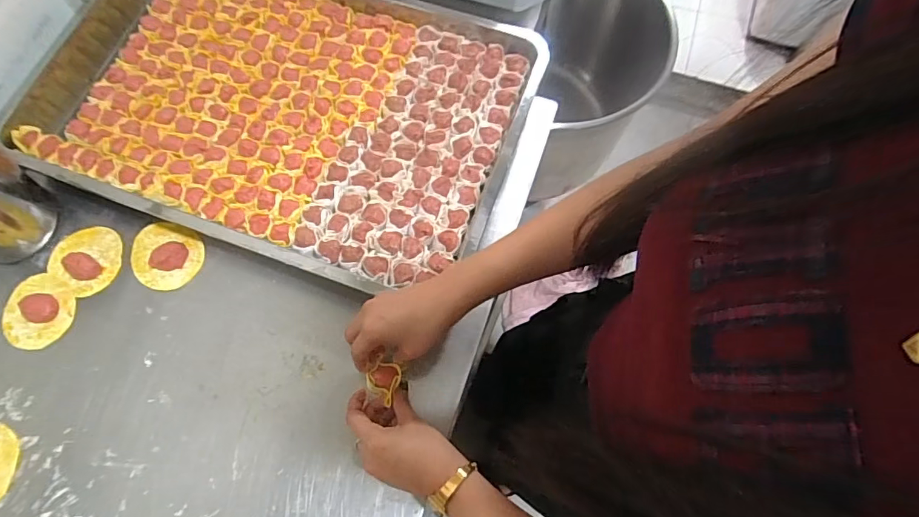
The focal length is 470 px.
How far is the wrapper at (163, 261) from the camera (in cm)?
55.4
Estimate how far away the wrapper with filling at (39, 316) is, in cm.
53.8
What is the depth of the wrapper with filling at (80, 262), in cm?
55.3
